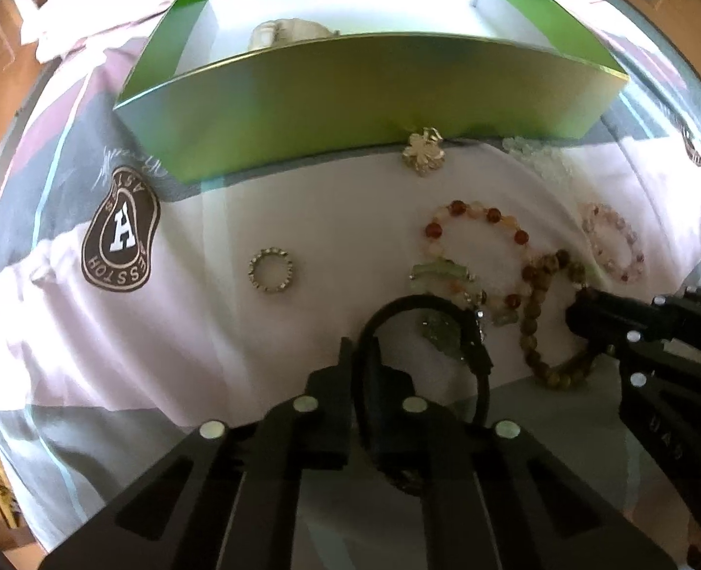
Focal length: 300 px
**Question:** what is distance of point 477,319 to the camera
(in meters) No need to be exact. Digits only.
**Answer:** 0.13

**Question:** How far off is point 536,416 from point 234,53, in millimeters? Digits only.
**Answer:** 319

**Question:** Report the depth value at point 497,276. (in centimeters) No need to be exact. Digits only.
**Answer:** 13

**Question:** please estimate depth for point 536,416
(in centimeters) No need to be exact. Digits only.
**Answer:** 12

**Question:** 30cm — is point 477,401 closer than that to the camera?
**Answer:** Yep

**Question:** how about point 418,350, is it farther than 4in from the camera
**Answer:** Yep

